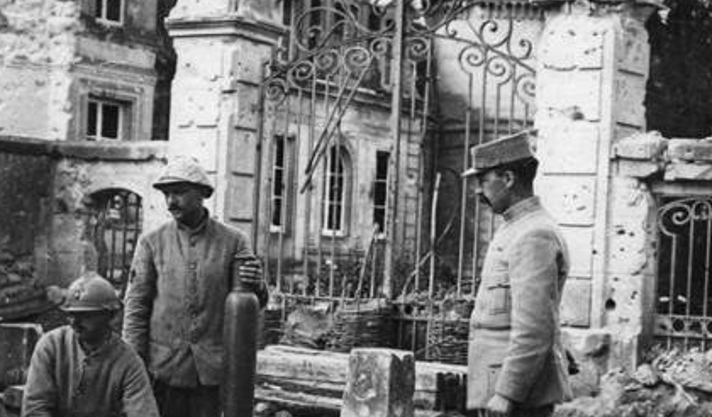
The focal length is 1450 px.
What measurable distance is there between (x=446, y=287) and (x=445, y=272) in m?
4.30

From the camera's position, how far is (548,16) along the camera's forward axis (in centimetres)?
1193

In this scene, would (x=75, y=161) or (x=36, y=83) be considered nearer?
(x=75, y=161)

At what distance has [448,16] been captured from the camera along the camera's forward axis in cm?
1223

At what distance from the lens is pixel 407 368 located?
10858mm

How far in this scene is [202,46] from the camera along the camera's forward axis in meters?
13.2

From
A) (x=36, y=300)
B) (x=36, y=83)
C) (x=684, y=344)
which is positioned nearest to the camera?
(x=684, y=344)

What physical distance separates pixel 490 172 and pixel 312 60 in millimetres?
7230

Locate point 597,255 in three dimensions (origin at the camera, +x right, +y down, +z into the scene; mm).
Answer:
(1901, 367, 11404)

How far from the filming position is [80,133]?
23423mm

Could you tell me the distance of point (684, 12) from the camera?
25251mm

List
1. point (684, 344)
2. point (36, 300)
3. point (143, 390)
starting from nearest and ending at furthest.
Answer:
point (143, 390) < point (684, 344) < point (36, 300)

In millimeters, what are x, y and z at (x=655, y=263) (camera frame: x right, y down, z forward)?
(2350, 433, 11372)

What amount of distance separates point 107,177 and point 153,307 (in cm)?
962

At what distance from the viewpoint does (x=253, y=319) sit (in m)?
6.77

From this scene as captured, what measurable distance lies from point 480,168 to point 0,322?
8946mm

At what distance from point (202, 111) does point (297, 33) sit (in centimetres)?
1249

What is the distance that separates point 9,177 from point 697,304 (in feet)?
27.3

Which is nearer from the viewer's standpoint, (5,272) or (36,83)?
(5,272)

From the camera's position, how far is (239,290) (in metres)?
6.91

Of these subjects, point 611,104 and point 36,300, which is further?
point 36,300

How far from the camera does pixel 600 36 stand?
38.2 feet

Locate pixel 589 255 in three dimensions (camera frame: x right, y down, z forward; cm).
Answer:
(184, 37, 1144)
